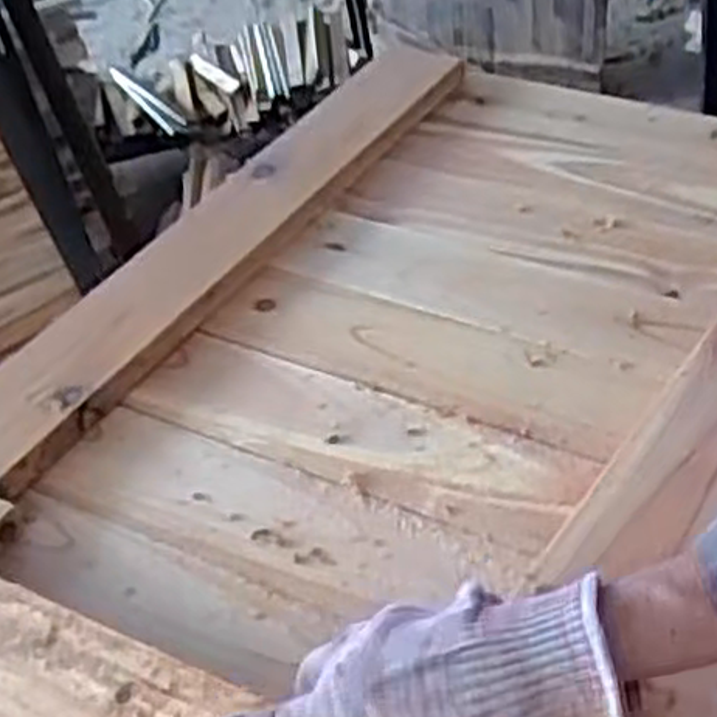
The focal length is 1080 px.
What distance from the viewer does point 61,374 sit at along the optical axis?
701 mm

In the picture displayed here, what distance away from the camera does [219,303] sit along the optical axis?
29.71 inches

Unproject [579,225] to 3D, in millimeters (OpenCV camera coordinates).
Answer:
(156, -94, 748)

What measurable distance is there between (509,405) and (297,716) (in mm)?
261

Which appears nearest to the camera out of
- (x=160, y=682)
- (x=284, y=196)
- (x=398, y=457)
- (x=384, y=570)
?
(x=160, y=682)

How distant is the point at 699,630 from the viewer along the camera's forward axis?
0.382m

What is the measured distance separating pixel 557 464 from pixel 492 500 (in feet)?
0.142

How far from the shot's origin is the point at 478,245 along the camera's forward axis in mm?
755

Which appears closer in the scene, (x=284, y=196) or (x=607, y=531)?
(x=607, y=531)

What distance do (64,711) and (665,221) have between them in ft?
1.607

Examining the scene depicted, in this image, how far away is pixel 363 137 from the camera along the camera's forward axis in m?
0.881

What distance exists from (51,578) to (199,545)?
0.077 metres

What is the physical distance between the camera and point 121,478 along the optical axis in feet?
2.104

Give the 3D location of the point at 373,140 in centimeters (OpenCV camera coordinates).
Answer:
(1.4, -17.2, 86.4)

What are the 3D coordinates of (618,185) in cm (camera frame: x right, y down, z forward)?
(19.2, -12.9, 78.0)

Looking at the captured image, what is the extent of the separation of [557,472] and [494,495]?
3.8 centimetres

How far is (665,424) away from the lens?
0.569 m

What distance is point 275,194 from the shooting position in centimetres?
83.9

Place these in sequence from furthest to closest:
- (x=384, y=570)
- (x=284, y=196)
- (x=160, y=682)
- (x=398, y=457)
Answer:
(x=284, y=196) → (x=398, y=457) → (x=384, y=570) → (x=160, y=682)

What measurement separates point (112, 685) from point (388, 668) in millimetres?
158

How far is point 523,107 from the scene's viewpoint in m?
0.874

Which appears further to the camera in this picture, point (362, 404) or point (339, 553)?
point (362, 404)

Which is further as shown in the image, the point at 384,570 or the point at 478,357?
the point at 478,357
